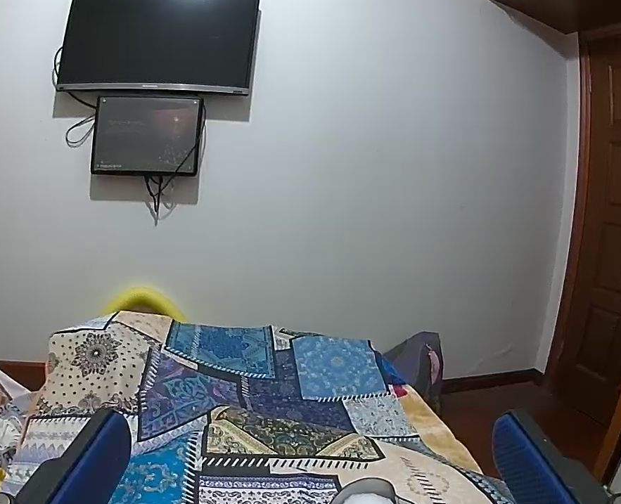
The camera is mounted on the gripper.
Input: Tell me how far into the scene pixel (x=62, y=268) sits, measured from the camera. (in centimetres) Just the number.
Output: 146
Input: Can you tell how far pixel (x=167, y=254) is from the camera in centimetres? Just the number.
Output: 158
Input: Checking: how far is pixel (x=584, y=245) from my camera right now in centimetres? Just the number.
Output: 192
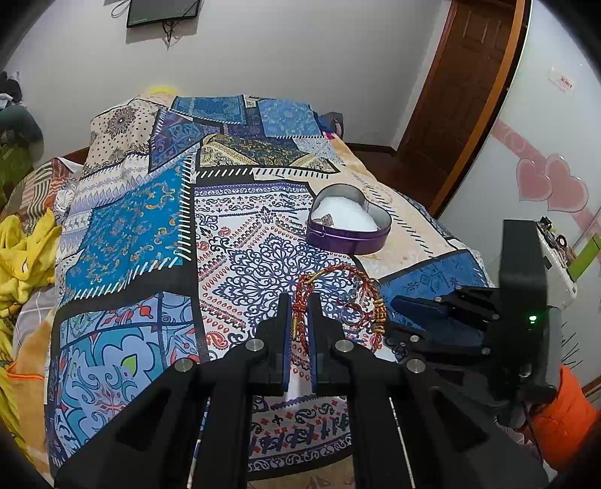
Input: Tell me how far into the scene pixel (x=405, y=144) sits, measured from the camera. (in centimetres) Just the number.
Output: 193
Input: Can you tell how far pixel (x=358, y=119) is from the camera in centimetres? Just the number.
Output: 173
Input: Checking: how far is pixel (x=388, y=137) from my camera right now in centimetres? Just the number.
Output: 203
